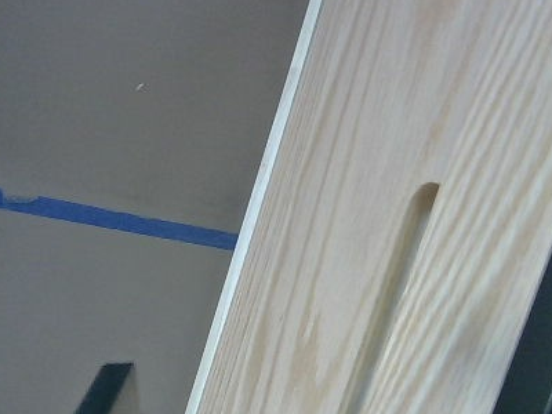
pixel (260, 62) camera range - 0.347m
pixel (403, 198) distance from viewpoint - 0.236m
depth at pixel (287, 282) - 0.303m
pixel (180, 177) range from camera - 0.344m
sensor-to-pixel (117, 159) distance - 0.330m
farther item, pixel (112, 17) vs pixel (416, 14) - Pixel (112, 17)
